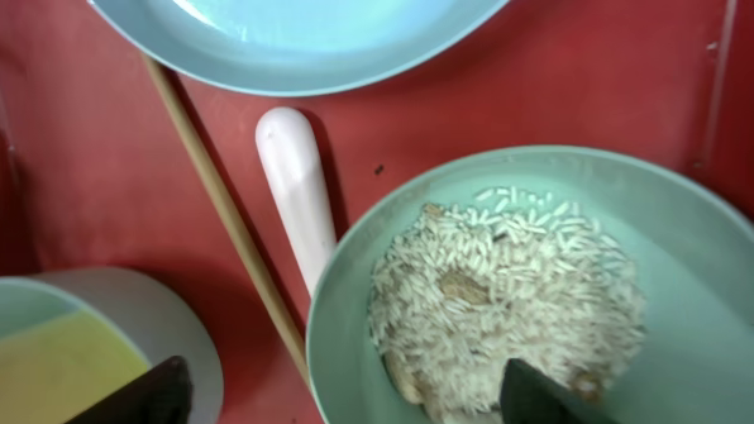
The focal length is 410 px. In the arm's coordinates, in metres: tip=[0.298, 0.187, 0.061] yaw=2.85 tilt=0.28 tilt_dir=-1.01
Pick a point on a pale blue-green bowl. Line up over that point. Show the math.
Pale blue-green bowl: pixel (682, 398)
Spot straight below the gripper: (378, 286)
Gap right in the image ≈ 0.096 m
Gap up in the image ≈ -0.023 m
Image right, in the arm's axes = (cos(yaw), sin(yaw)) = (cos(2.85), sin(2.85)) = (-0.958, 0.287)
Image up, in the arm's axes = (-sin(yaw), cos(yaw)) = (-0.287, -0.958)
Move = gap right × image right + gap up × image up = 0.096 × (-0.958, 0.287) + (-0.023) × (-0.287, -0.958) = (-0.085, 0.050) m
Goal = tip + move = (0.298, 0.187) + (-0.085, 0.050) = (0.213, 0.237) m
Distance to move = √((-0.085)² + 0.050²) = 0.099 m
Already lined up (within 0.02 m)? 0.099 ≥ 0.02, so no
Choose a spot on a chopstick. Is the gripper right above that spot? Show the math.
Chopstick: pixel (190, 137)
Spot straight below the gripper: (378, 286)
Gap right in the image ≈ -0.076 m
Gap up in the image ≈ 0.051 m
Image right, in the arm's axes = (cos(yaw), sin(yaw)) = (cos(2.85), sin(2.85)) = (-0.958, 0.287)
Image up, in the arm's axes = (-sin(yaw), cos(yaw)) = (-0.287, -0.958)
Move = gap right × image right + gap up × image up = -0.076 × (-0.958, 0.287) + 0.051 × (-0.287, -0.958) = (0.058, -0.071) m
Goal = tip + move = (0.298, 0.187) + (0.058, -0.071) = (0.356, 0.116) m
Distance to move = √(0.058² + (-0.071)²) = 0.092 m
Lined up (within 0.02 m)? 0.092 ≥ 0.02, so no
